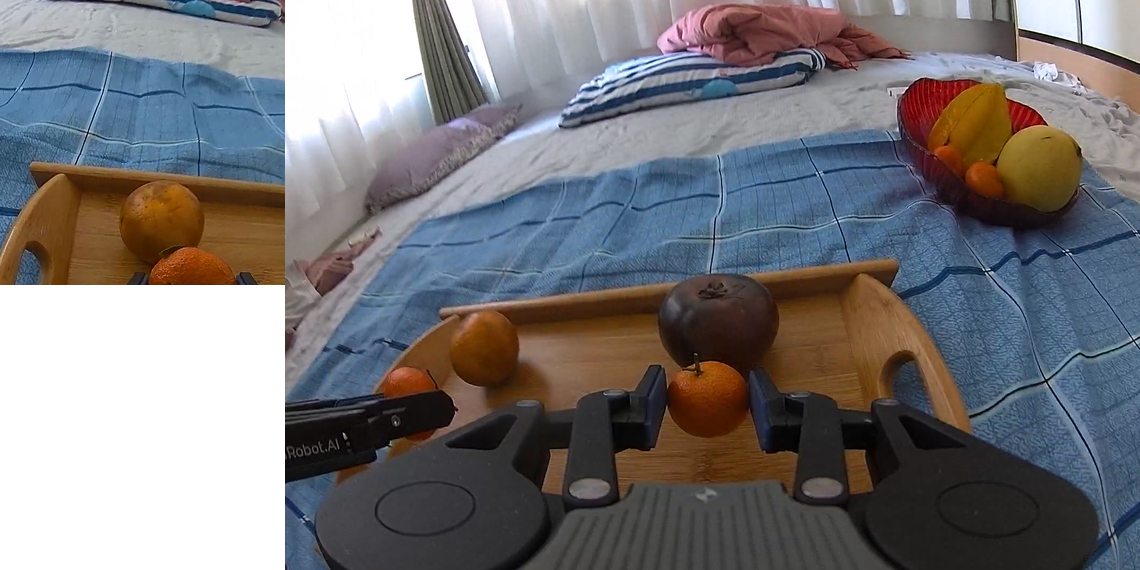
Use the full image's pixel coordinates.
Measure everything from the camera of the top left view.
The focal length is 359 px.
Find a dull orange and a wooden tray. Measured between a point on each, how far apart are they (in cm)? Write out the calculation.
Dull orange: at (162, 220), depth ≈ 20.8 cm
Wooden tray: at (51, 222), depth ≈ 22.0 cm
Offset across the image ≈ 7.4 cm
Depth offset = 22.0 − 20.8 = 1.2 cm
Straight-line distance = √(offset across the image² + depth offset²) = √(7.4² + 1.2²) = 7.5 cm
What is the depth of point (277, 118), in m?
0.453
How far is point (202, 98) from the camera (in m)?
0.448
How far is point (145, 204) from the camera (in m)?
0.213
